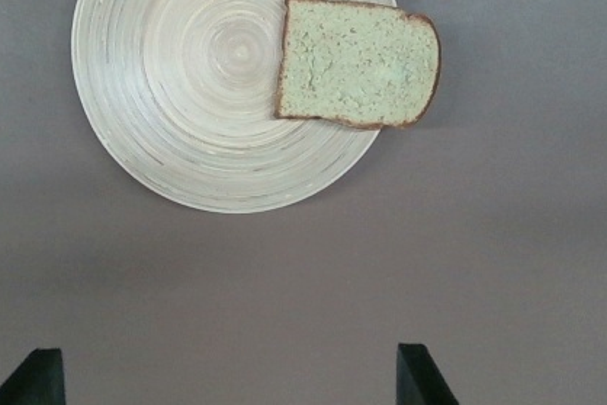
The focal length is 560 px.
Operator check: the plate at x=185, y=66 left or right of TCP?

left

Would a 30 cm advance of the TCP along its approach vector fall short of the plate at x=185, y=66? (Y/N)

Y

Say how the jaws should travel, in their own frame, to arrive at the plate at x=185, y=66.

7.1 cm to the left, 10.4 cm up, 38.9 cm forward

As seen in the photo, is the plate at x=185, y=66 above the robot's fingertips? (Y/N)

Y

